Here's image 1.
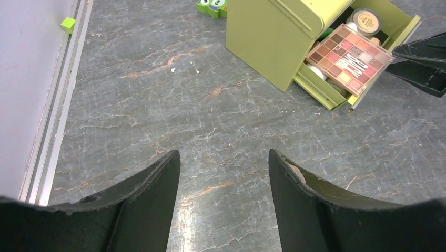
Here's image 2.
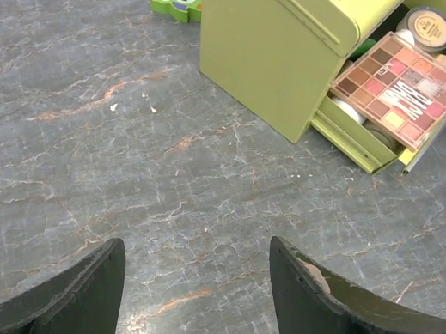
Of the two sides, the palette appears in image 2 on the right.
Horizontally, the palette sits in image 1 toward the right.
